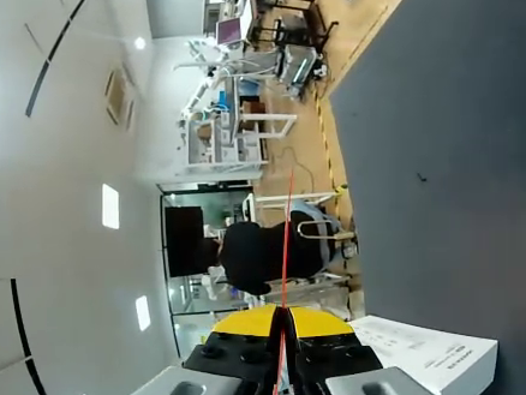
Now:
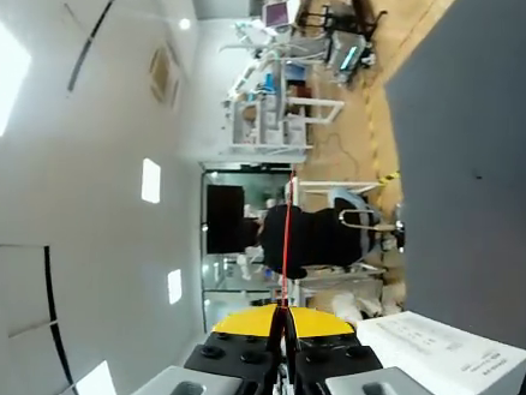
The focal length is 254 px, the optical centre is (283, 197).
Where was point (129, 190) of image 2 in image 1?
[89, 216]
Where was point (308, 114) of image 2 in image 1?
[261, 130]
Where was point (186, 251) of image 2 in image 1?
[150, 276]
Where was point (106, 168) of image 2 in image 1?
[65, 194]
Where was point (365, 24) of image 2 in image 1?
[317, 36]
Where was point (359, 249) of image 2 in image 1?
[320, 259]
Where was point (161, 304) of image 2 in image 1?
[131, 332]
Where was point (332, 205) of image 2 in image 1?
[288, 219]
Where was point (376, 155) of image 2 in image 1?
[330, 165]
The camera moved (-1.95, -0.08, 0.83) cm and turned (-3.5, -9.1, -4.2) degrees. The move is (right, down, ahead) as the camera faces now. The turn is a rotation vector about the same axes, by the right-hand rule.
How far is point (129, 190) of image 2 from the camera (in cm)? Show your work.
Match in image 1: (89, 216)
Lens distortion: too large to triangulate
Estimated depth ≈ 271.0 cm
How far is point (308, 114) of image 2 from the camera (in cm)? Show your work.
Match in image 1: (261, 130)
Lens distortion: small
With the camera's turn undone = (261, 130) rotated by (3.5, 9.1, 4.2) degrees = (307, 113)
Disparity in x = 307 − 308 = -1 px, too small to triangulate
Estimated depth ≈ 466.2 cm
